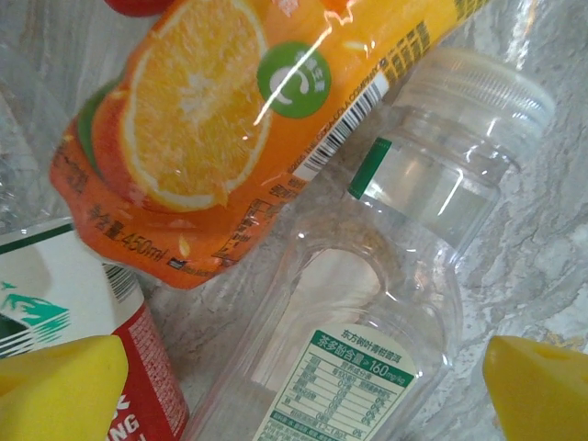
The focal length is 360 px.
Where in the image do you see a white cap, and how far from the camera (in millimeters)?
(478, 102), 90 millimeters

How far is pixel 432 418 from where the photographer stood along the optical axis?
0.166 metres

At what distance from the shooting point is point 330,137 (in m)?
0.091

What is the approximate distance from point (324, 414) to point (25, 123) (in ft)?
0.507

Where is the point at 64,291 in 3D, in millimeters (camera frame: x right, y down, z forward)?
(-69, 21, 105)

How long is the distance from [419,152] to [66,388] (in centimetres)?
10.0

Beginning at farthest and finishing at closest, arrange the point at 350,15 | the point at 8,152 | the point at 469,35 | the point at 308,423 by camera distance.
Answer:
the point at 8,152 > the point at 469,35 > the point at 308,423 > the point at 350,15

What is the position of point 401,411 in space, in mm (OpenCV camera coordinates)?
(28, 52, 97)

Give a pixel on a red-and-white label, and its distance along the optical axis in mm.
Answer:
[150, 377], 126 mm

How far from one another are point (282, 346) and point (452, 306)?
8.6cm

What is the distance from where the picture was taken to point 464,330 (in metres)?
0.153

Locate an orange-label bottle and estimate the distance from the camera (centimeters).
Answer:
(230,119), 8.0 centimeters

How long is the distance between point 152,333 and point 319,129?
3.98 inches

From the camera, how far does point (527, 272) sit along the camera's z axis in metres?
0.145

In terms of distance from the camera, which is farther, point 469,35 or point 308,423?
point 469,35

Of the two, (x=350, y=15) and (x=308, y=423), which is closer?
(x=350, y=15)

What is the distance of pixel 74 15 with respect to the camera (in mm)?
132

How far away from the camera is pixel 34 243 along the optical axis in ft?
0.331

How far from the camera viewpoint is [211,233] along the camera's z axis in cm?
9.2

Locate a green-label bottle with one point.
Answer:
(368, 322)

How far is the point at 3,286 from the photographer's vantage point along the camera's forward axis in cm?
9.7
